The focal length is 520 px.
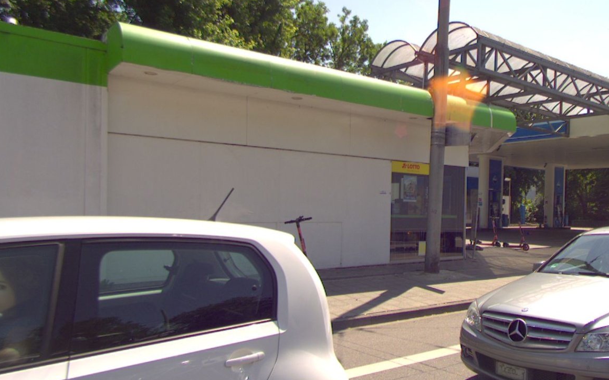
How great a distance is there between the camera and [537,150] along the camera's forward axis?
29.4 meters

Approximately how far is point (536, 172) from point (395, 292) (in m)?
44.5

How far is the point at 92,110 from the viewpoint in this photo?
8.66 metres

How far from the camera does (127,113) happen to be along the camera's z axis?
9128 millimetres

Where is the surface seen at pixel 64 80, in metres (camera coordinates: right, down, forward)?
(-3.54, -1.56, 8.44)

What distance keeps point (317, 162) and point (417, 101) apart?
8.14ft

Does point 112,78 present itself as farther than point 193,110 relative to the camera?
No

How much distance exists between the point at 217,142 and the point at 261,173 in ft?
3.40

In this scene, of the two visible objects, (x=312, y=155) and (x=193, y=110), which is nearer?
(x=193, y=110)

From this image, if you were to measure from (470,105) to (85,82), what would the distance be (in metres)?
7.97

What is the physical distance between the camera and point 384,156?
11.9m

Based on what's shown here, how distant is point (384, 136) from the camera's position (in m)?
12.0

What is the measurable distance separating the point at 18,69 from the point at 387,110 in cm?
641

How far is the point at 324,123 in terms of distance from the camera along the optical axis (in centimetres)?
1116

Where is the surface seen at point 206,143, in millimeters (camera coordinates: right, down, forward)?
(-1741, -812, 9844)

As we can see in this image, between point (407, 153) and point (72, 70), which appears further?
point (407, 153)

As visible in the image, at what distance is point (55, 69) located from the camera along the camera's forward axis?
840cm

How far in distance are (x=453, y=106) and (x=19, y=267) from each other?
10.6m

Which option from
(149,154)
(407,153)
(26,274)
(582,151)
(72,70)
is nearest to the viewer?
(26,274)

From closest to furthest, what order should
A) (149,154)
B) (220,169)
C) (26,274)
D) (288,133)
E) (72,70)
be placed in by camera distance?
(26,274)
(72,70)
(149,154)
(220,169)
(288,133)

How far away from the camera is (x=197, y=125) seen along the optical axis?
9709 millimetres

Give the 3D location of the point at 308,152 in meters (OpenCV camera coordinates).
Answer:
(0.11, -0.75, 10.99)

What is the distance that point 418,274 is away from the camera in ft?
35.8
